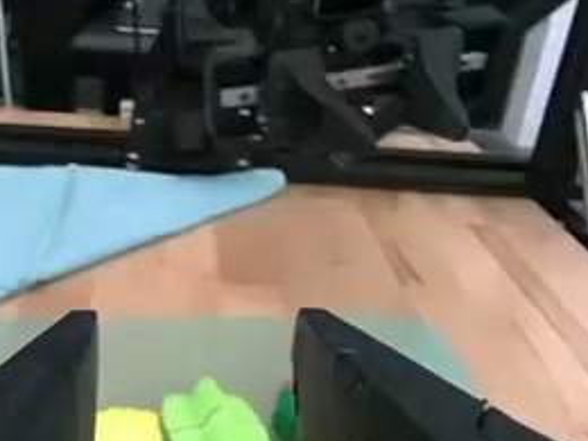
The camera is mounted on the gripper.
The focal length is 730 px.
The camera is separated from the spot at column 148, row 288 by 53 centimetres.
Comparing how far the spot at column 480, row 430 and the spot at column 552, row 98 are from the camera, the nearer is the spot at column 480, row 430.
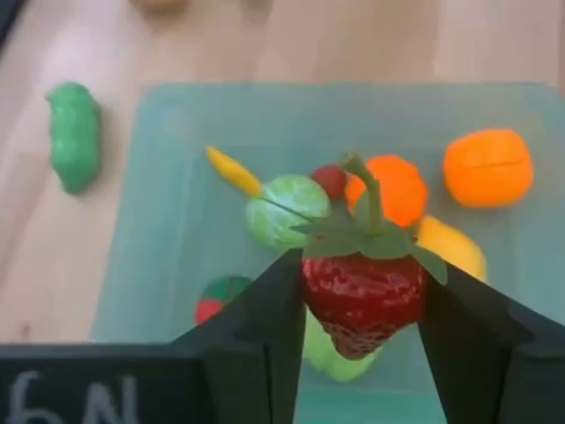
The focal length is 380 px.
The camera is separated from the spot at column 230, row 20 by 33 centimetres.
Comparing how far the spot at column 425, row 117 and the spot at column 439, row 373 are from the camera, the nearer is the spot at column 439, row 373.
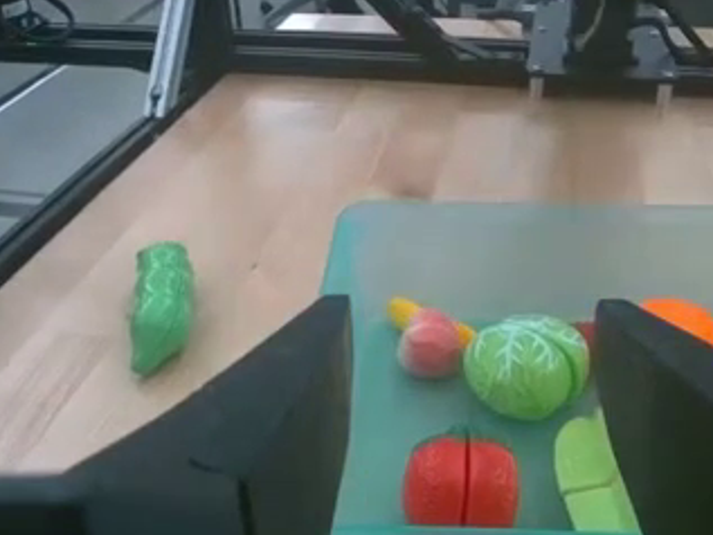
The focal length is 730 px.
The camera is separated from the spot at column 300, row 70 by 68 centimetres.
Comparing how far the spot at column 345, row 279 and the spot at column 455, row 120 are from the camera, the nearer is the spot at column 345, row 279.
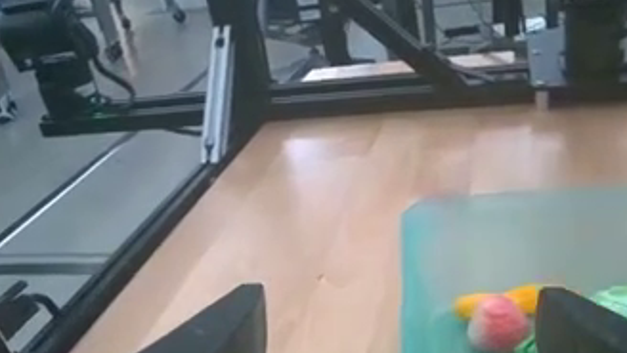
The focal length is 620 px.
The camera is separated from the spot at column 434, row 247 by 33 centimetres.
Comparing how far the spot at column 29, row 138 and the spot at column 350, row 197 are from the camera, the nearer is the spot at column 350, row 197.
